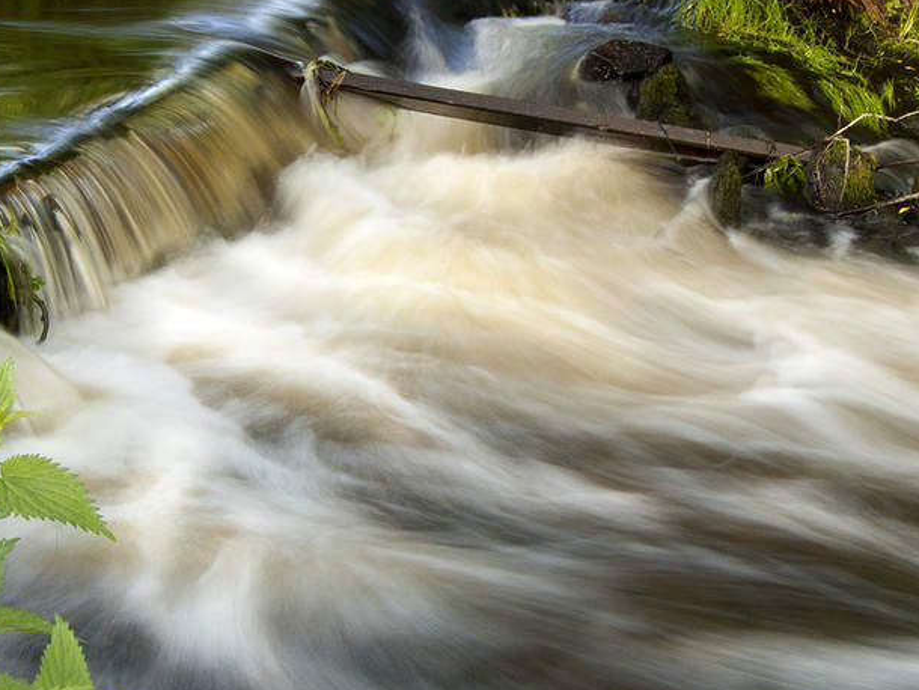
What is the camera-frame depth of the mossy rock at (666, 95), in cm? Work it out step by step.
Opposite edges: (634, 84), (702, 123)
True size parallel to the image plane ≈ 34.4 cm
Apparent size = √((702 - 634)² + (123 - 84)²) = 78 px
Focal length ≈ 1640 px
Distance = focal length · true size / apparent size = 1640 · 34.4 / 78 = 723.3 cm
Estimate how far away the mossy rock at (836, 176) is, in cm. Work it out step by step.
Opposite edges: (841, 139), (841, 213)
True size parallel to the image plane ≈ 29.1 cm
Apparent size = 213 - 139 = 74 px
Distance = focal length · true size / apparent size = 1640 · 29.1 / 74 = 644.9 cm
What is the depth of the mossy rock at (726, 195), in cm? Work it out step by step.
Opposite edges: (729, 155), (723, 226)
True size parallel to the image plane ≈ 28.1 cm
Apparent size = √((729 - 723)² + (226 - 155)²) = 71 px
Distance = focal length · true size / apparent size = 1640 · 28.1 / 71 = 649.1 cm
